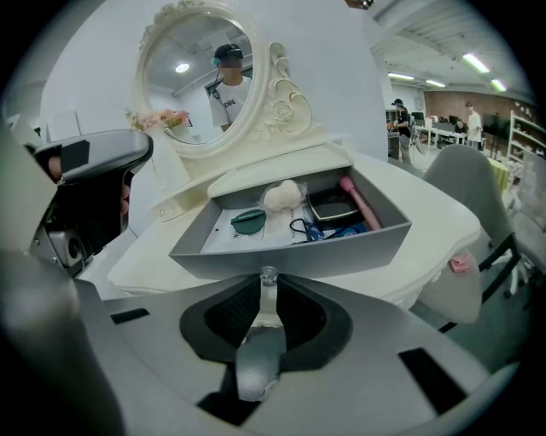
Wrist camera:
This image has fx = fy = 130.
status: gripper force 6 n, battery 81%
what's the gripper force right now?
6 n
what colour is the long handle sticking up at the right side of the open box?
it's pink.
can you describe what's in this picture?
a gripper is in front of a cream vanity table with an ornate mirror and an open grey box of small items, with people and chairs in the room behind.
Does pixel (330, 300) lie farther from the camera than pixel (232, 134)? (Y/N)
N
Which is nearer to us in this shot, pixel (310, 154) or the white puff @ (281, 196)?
white puff @ (281, 196)
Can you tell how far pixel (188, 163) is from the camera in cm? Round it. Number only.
42
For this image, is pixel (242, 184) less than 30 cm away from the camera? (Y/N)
Y
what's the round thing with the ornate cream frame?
it's a mirror on a vanity table.
